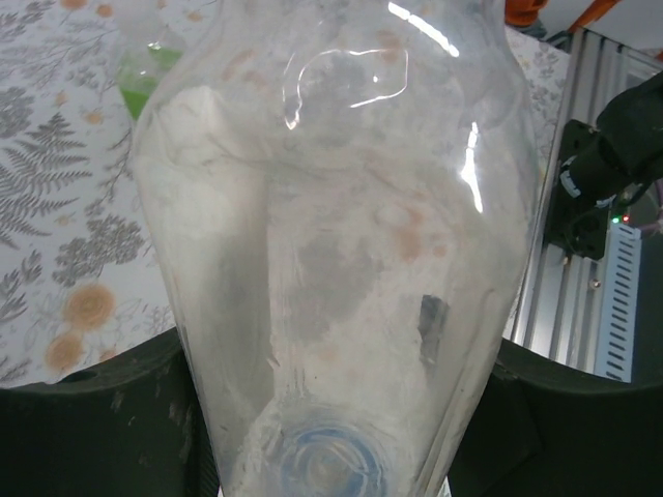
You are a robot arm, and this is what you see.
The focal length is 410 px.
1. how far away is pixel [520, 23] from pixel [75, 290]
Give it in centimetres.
75 centimetres.
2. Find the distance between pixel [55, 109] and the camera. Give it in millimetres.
434 millimetres.
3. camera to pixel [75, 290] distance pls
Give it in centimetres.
36 centimetres.
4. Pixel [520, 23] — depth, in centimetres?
67 centimetres.
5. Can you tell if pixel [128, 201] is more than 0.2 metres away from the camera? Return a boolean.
True
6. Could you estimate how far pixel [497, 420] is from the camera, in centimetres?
8 centimetres.
